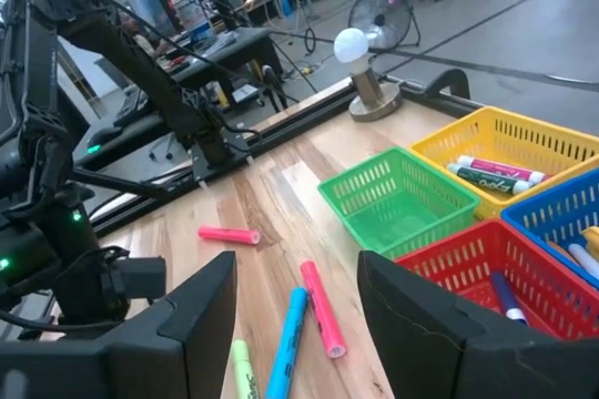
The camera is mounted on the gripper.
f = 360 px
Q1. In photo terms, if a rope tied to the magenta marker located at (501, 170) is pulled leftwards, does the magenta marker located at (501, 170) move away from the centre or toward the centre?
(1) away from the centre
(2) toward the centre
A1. 2

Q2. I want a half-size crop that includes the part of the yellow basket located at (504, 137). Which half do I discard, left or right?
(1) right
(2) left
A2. 2

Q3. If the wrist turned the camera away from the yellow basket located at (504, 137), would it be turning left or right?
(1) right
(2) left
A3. 2

